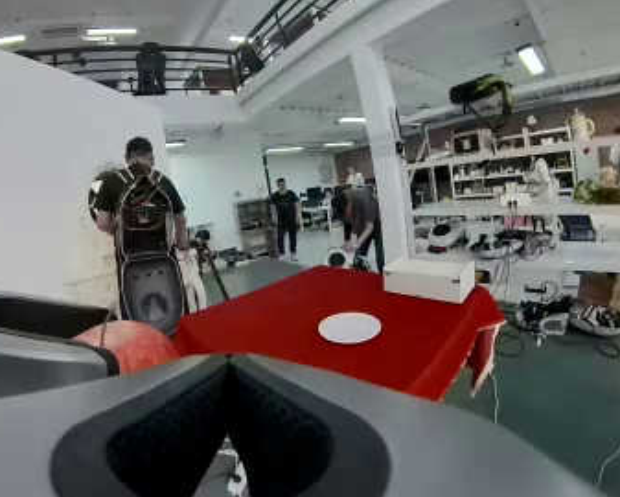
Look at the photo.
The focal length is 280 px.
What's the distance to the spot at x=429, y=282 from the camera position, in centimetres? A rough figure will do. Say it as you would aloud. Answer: Eighty-one centimetres.
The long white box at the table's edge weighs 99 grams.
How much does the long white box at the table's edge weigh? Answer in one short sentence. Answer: The long white box weighs 99 grams.
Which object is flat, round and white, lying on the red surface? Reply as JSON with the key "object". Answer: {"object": "plate"}
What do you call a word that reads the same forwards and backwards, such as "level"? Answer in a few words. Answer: A palindrome
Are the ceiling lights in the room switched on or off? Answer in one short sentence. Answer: The ceiling lights are switched on.
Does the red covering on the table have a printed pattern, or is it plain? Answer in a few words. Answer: Plain, no printed pattern
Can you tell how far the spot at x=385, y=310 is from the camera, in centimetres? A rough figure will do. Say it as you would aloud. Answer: Eighty-one centimetres.
